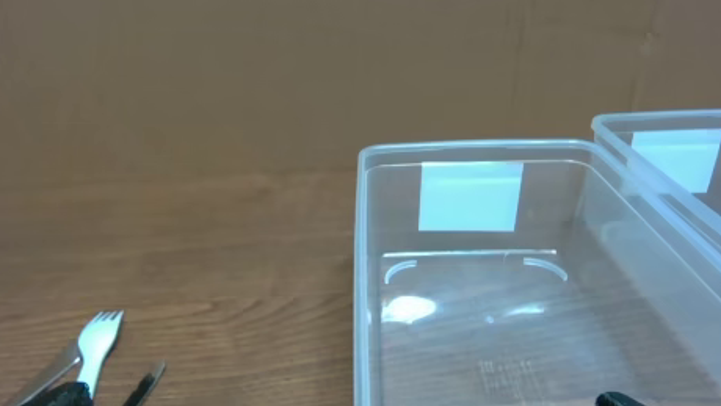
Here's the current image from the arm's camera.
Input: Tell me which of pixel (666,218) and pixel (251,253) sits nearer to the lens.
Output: pixel (666,218)
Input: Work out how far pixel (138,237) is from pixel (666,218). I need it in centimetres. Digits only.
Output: 44.0
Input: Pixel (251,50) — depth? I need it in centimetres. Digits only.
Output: 54.9
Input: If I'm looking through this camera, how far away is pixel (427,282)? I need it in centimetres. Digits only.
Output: 41.1
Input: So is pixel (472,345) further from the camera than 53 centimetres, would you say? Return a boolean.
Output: False
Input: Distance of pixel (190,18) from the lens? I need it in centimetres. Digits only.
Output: 52.9
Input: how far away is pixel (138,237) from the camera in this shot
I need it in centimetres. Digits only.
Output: 48.9
